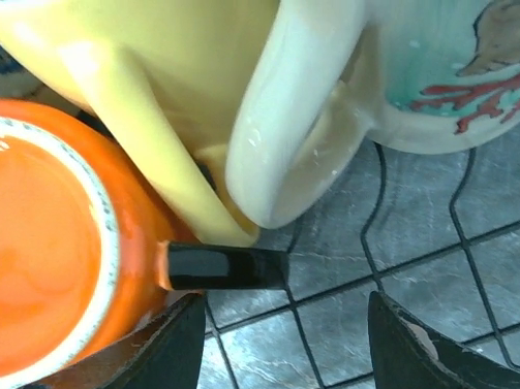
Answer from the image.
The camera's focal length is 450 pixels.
> To push the white patterned cup located at 465,63 closer to the yellow cup located at 155,72, which way in the camera image should the gripper shove it, left or right?
1. left 2. right
1
> To put a marker next to the yellow cup located at 155,72 on the side nearest the white patterned cup located at 465,63, should it go on the right or left of the yellow cup located at 155,72 in the photo?
1. right 2. left
1
